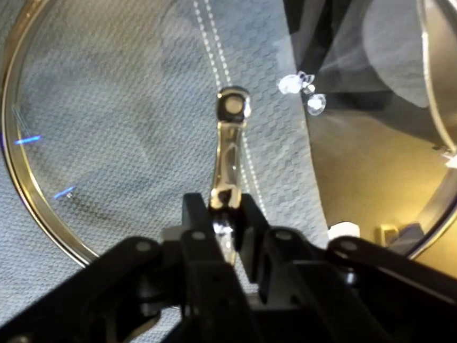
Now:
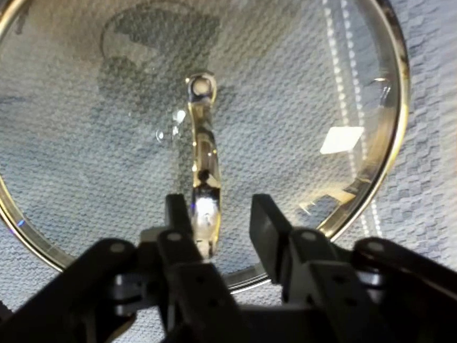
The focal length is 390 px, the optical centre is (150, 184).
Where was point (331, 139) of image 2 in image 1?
hidden
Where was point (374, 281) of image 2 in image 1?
moved
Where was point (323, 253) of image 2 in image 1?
on the gripper
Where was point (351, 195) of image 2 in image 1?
hidden
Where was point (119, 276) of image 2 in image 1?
on the gripper
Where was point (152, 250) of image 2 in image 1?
on the gripper
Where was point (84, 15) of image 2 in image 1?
[55, 62]
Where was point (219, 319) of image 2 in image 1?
on the gripper
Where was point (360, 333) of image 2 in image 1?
on the gripper
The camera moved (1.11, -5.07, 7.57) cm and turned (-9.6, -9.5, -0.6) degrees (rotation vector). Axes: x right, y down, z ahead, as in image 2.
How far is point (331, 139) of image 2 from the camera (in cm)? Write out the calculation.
Same point in image 1: hidden, so can't triangulate
Depth: about 24.1 cm
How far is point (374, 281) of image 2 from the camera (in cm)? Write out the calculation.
Same point in image 1: it moved, so can't triangulate
Depth: about 11.6 cm
